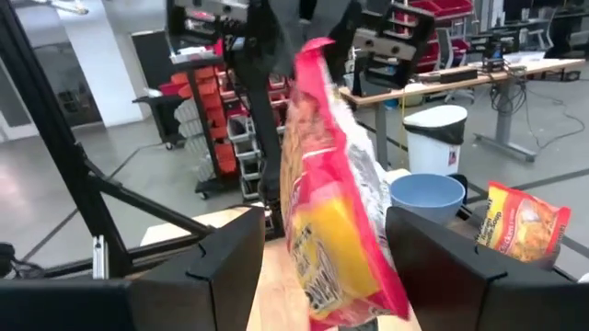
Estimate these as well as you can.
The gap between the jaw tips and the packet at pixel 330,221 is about 1.1 cm.
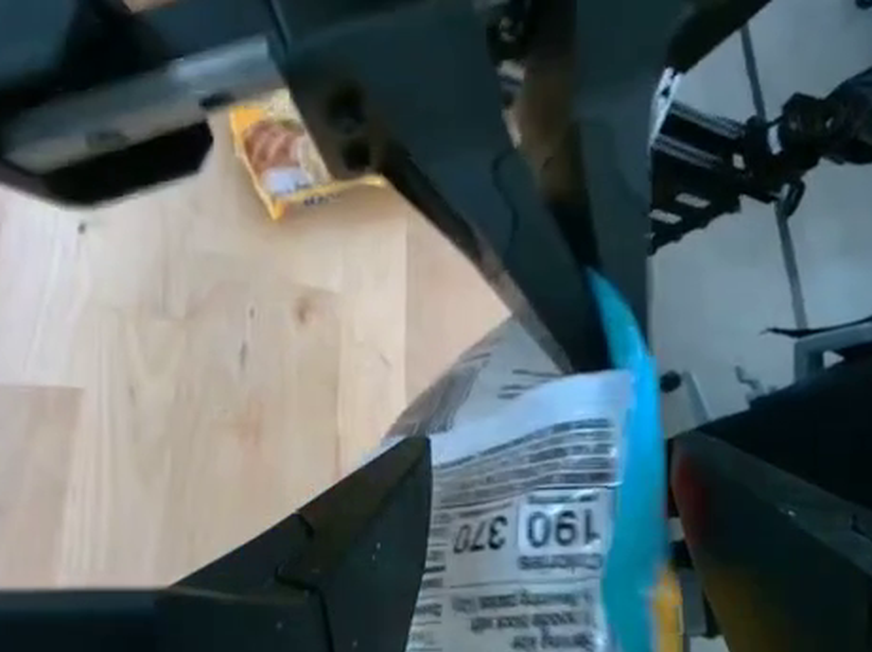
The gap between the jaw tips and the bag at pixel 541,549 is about 1.8 cm.
